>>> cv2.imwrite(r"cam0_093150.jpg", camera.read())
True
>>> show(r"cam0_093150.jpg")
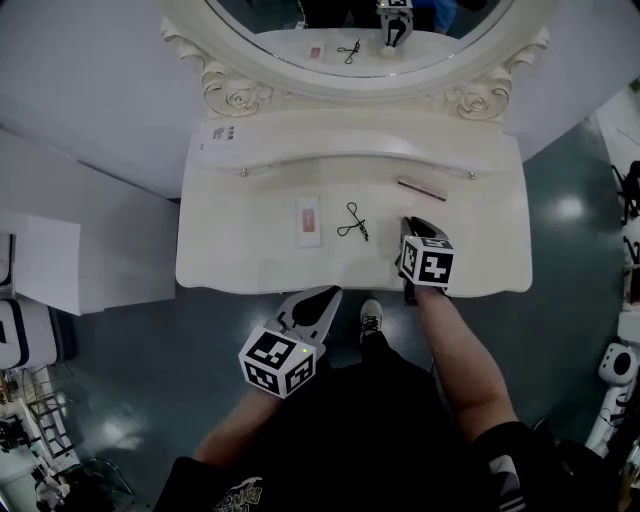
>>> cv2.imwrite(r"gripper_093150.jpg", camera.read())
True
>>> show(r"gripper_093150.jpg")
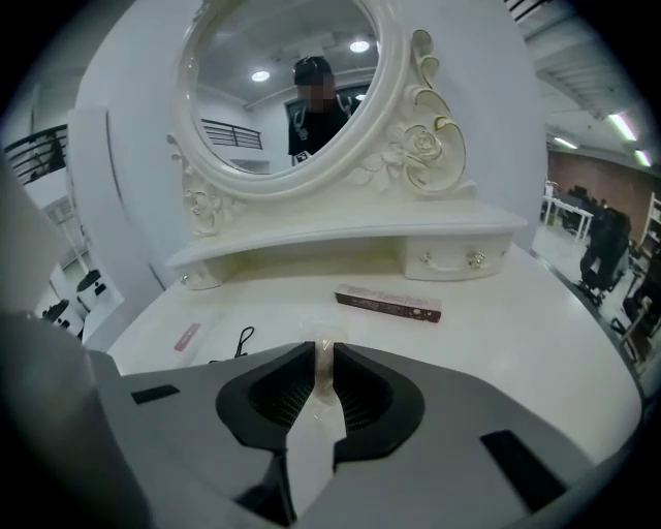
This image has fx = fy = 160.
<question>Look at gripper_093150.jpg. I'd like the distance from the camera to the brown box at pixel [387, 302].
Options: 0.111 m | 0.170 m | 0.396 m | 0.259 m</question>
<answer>0.170 m</answer>
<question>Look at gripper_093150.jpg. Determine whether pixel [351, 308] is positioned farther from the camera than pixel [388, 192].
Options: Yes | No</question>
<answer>No</answer>
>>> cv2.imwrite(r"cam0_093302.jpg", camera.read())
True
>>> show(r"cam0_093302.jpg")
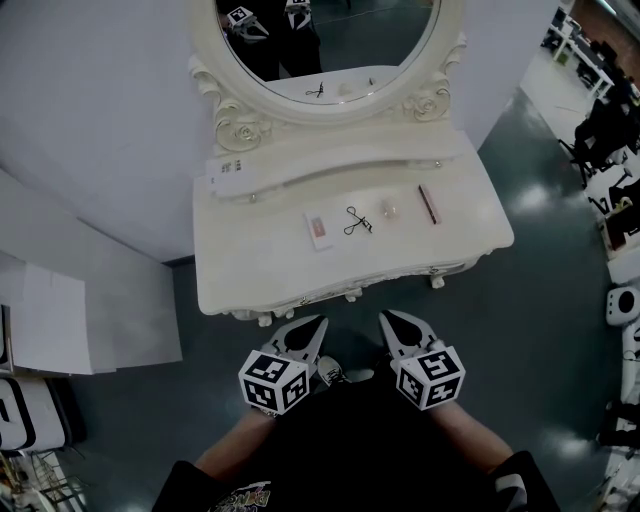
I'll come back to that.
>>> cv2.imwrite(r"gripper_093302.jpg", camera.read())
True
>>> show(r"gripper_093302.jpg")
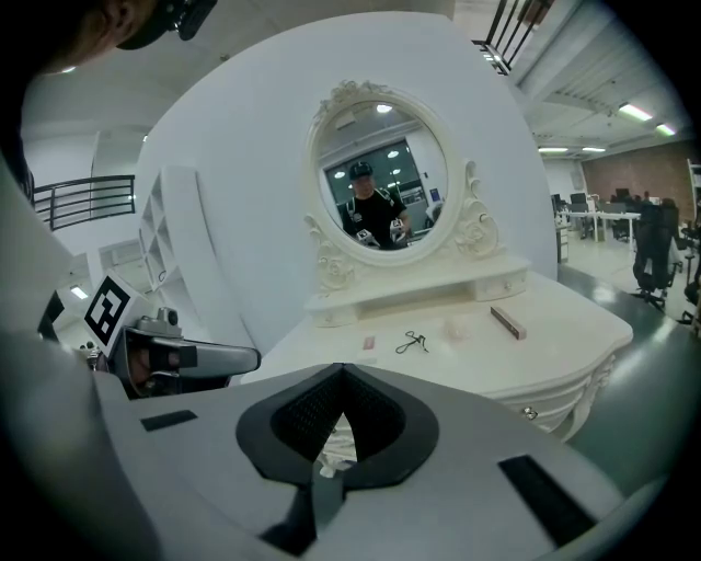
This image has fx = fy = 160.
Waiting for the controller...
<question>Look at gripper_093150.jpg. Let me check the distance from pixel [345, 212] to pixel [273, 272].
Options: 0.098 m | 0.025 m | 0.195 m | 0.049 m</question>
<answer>0.195 m</answer>
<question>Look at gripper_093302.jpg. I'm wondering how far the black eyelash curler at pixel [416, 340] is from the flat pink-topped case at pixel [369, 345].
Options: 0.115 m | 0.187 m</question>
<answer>0.115 m</answer>
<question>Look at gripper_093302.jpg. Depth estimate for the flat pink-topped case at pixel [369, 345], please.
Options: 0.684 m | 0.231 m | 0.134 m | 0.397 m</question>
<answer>0.397 m</answer>
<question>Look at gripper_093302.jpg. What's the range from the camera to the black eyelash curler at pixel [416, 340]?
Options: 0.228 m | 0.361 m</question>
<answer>0.361 m</answer>
